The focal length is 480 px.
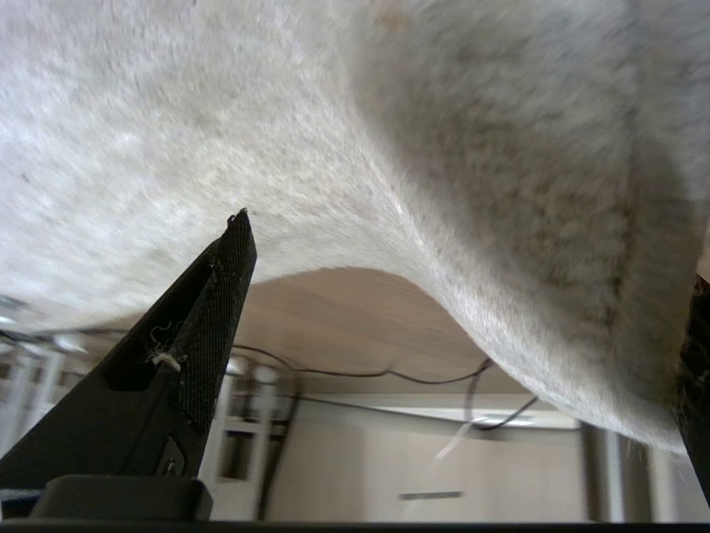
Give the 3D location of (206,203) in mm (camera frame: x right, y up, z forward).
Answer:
(-113, 49, 380)

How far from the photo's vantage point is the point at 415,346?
832mm

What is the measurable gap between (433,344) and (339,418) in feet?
4.25

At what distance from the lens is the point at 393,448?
2.12m

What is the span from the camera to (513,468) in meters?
2.51

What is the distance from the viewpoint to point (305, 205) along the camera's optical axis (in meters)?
0.36

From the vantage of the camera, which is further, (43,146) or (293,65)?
(43,146)

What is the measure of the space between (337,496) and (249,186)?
1812mm

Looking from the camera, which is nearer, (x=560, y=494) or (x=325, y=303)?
(x=325, y=303)

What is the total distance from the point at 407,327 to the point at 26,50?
0.57 meters

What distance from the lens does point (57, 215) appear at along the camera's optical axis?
1.423 ft

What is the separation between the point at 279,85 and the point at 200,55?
3.8cm

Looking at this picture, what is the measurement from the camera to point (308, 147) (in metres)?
0.29

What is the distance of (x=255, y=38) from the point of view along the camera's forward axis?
8.56 inches

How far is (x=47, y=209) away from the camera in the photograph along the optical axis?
0.42 metres

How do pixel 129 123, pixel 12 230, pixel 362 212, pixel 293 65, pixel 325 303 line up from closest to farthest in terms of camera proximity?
pixel 293 65, pixel 129 123, pixel 362 212, pixel 12 230, pixel 325 303

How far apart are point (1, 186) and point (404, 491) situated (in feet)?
6.75

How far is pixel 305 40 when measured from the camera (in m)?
0.21

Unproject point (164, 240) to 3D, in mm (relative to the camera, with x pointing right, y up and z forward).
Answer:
(-176, 25, 464)

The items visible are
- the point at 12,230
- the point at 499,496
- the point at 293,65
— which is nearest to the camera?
the point at 293,65

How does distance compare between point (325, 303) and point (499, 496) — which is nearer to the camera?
point (325, 303)

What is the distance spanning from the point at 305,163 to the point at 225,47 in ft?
0.31

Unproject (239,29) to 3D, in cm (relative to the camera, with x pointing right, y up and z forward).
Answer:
(-5.0, 10.3, 21.3)
